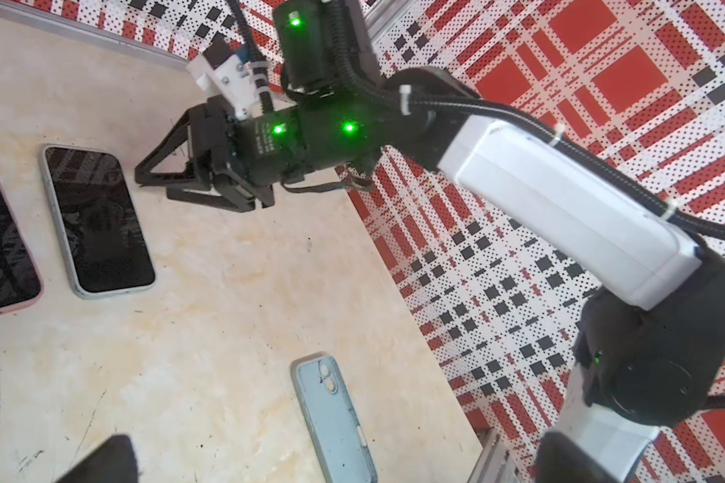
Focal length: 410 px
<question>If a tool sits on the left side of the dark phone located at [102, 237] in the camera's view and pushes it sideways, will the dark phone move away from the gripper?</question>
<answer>No.</answer>
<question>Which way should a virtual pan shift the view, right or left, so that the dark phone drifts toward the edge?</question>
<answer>Right.</answer>
